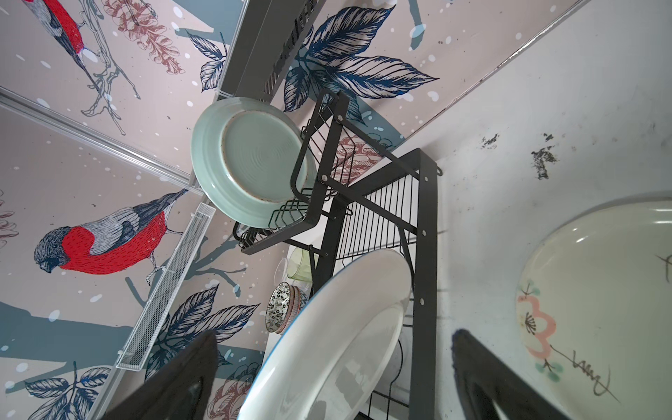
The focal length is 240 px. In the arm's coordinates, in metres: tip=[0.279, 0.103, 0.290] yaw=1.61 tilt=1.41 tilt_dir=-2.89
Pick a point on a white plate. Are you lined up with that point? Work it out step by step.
White plate: at (320, 372)
Spot straight below the gripper: (581, 415)
Gap right in the picture ≈ -0.066 m
Gap up in the picture ≈ 0.010 m
Picture right, in the arm's axes = (cos(yaw), sin(yaw)) = (cos(1.61), sin(1.61)) = (-0.039, 0.999)
Picture up, in the arm's axes = (-sin(yaw), cos(yaw)) = (-0.999, -0.039)
Move = gap right * picture right + gap up * picture up = -0.066 * (-0.039, 0.999) + 0.010 * (-0.999, -0.039) = (-0.007, -0.066) m
New position = tip + move = (0.279, 0.103) + (-0.007, -0.066) = (0.272, 0.037) m
Distance to move = sqrt((-0.007)^2 + (-0.066)^2) = 0.066 m
Lined up (within 0.02 m)? 0.066 >= 0.02, so no
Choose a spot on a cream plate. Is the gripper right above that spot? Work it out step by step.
Cream plate: at (593, 296)
Spot straight below the gripper: (581, 415)
Gap right in the picture ≈ 0.064 m
Gap up in the picture ≈ 0.075 m
Picture right, in the arm's axes = (cos(yaw), sin(yaw)) = (cos(1.61), sin(1.61)) = (-0.039, 0.999)
Picture up, in the arm's axes = (-sin(yaw), cos(yaw)) = (-0.999, -0.039)
Move = gap right * picture right + gap up * picture up = 0.064 * (-0.039, 0.999) + 0.075 * (-0.999, -0.039) = (-0.077, 0.061) m
New position = tip + move = (0.279, 0.103) + (-0.077, 0.061) = (0.202, 0.164) m
Distance to move = sqrt((-0.077)^2 + 0.061^2) = 0.098 m
Lined up (within 0.02 m)? 0.098 >= 0.02, so no
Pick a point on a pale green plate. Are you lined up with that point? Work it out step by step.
Pale green plate: at (246, 139)
Spot straight below the gripper: (581, 415)
Gap right in the picture ≈ -0.121 m
Gap up in the picture ≈ 0.275 m
Picture right, in the arm's axes = (cos(yaw), sin(yaw)) = (cos(1.61), sin(1.61)) = (-0.039, 0.999)
Picture up, in the arm's axes = (-sin(yaw), cos(yaw)) = (-0.999, -0.039)
Move = gap right * picture right + gap up * picture up = -0.121 * (-0.039, 0.999) + 0.275 * (-0.999, -0.039) = (-0.270, -0.132) m
New position = tip + move = (0.279, 0.103) + (-0.270, -0.132) = (0.009, -0.029) m
Distance to move = sqrt((-0.270)^2 + (-0.132)^2) = 0.301 m
Lined up (within 0.02 m)? 0.301 >= 0.02, so no
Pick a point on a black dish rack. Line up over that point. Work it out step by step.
Black dish rack: at (381, 213)
Spot straight below the gripper: (581, 415)
Gap right in the picture ≈ -0.060 m
Gap up in the picture ≈ 0.201 m
Picture right, in the arm's axes = (cos(yaw), sin(yaw)) = (cos(1.61), sin(1.61)) = (-0.039, 0.999)
Picture up, in the arm's axes = (-sin(yaw), cos(yaw)) = (-0.999, -0.039)
Move = gap right * picture right + gap up * picture up = -0.060 * (-0.039, 0.999) + 0.201 * (-0.999, -0.039) = (-0.198, -0.068) m
New position = tip + move = (0.279, 0.103) + (-0.198, -0.068) = (0.081, 0.035) m
Distance to move = sqrt((-0.198)^2 + (-0.068)^2) = 0.209 m
Lined up to begin with (within 0.02 m)? 0.209 >= 0.02, so no
